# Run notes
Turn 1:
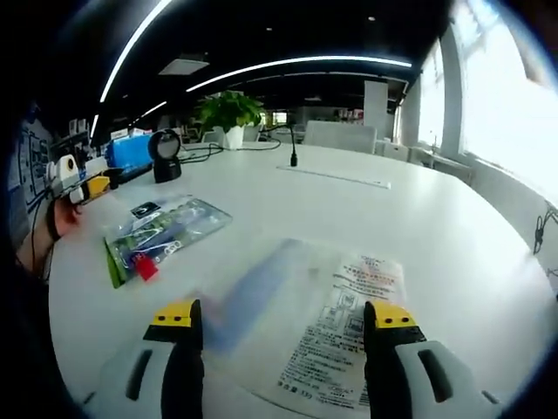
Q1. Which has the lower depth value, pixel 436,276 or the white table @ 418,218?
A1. Pixel 436,276

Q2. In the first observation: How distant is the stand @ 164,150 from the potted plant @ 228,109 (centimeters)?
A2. Around 49.5 cm

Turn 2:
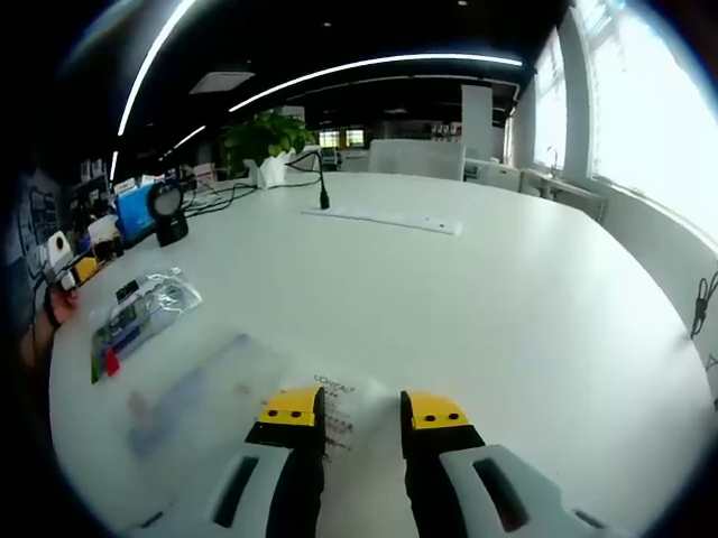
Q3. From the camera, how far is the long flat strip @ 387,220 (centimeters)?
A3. Around 37.7 cm

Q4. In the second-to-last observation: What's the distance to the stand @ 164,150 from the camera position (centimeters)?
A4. Around 36.3 cm

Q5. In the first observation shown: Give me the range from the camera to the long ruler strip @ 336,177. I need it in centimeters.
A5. Around 42.1 cm

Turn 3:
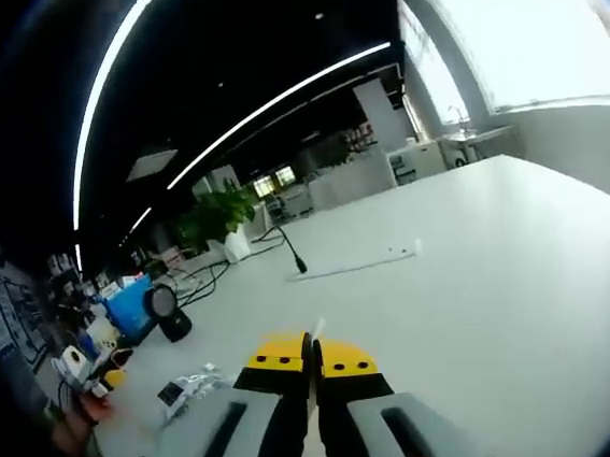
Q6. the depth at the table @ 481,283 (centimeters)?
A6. Around 21.3 cm

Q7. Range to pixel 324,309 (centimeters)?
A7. Around 34.1 cm

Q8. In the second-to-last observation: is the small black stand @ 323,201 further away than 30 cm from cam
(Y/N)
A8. Y

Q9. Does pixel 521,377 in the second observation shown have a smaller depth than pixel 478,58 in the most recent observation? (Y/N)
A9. Y

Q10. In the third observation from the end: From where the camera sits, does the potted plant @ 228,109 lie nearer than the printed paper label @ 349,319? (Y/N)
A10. N

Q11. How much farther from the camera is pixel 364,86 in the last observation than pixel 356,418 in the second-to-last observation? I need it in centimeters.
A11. 432.6 cm

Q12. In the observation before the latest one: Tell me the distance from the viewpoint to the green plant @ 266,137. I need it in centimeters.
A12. Around 66.9 cm

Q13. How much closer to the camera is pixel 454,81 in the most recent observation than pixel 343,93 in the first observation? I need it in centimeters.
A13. 311.3 cm

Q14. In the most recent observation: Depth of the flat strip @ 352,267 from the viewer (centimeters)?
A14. Around 43.3 cm

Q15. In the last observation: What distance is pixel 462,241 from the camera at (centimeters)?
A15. Around 31.7 cm

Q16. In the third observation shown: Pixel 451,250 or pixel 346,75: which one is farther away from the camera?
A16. Pixel 346,75

